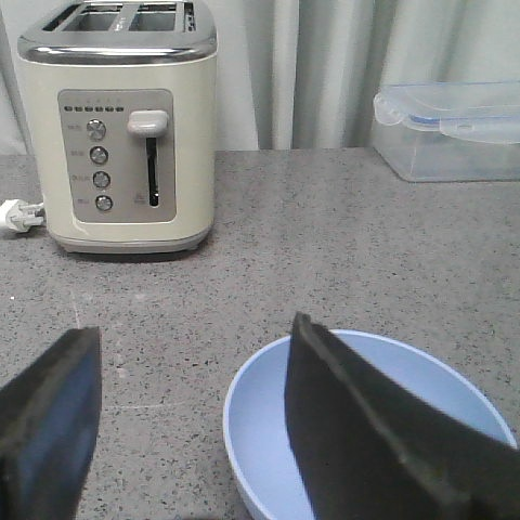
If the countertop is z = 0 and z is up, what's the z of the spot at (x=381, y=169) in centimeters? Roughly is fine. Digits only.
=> 0
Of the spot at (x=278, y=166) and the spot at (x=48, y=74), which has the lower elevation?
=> spot at (x=278, y=166)
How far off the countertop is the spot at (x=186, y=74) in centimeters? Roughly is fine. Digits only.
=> 16
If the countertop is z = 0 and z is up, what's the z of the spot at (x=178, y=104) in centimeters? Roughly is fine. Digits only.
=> 14
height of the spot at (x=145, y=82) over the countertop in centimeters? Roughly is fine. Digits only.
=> 16
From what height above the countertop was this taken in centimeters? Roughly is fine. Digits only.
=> 27
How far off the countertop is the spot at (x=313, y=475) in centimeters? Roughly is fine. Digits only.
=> 17
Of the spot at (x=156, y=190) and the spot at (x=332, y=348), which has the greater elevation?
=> spot at (x=332, y=348)
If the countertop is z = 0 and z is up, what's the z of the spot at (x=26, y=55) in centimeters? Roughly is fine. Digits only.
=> 17
